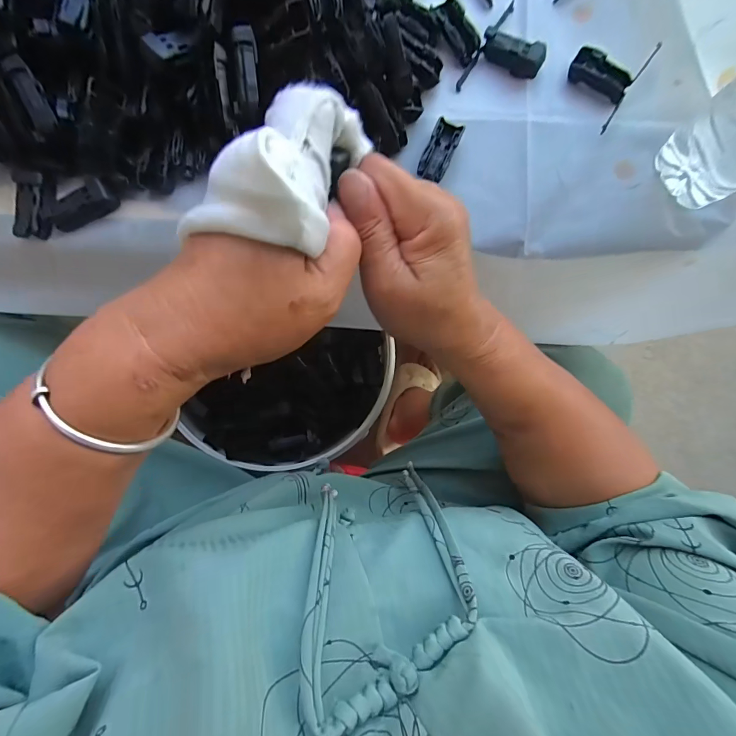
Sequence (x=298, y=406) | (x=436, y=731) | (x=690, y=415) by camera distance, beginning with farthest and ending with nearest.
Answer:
1. (x=690, y=415)
2. (x=298, y=406)
3. (x=436, y=731)

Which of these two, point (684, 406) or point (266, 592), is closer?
point (266, 592)

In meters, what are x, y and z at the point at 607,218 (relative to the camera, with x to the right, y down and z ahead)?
(0.181, -0.113, 0.287)

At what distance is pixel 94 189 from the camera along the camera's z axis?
26.1 centimetres

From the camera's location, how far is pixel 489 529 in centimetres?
22.3

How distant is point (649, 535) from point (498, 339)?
0.463 ft

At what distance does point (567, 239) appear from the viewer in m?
0.287

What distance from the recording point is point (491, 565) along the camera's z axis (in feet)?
0.649

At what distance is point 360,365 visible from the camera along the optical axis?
474mm

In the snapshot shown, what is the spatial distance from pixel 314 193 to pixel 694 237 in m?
0.299

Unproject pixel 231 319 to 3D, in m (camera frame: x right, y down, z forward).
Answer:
(-0.052, -0.018, 0.144)

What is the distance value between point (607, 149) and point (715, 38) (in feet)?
0.350

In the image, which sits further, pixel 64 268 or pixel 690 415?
pixel 690 415

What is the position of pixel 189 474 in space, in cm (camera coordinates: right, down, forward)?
(-18.4, 10.9, 39.1)

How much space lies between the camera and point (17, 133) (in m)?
0.255

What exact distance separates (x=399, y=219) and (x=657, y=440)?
966mm

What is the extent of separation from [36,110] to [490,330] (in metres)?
0.320

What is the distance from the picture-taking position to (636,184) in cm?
29.0

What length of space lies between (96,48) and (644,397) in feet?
3.468

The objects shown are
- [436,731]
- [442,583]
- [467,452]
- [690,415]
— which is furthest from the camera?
[690,415]

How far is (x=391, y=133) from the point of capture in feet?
0.873

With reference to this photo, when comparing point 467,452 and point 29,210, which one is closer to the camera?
point 29,210

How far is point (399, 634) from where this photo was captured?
170 mm
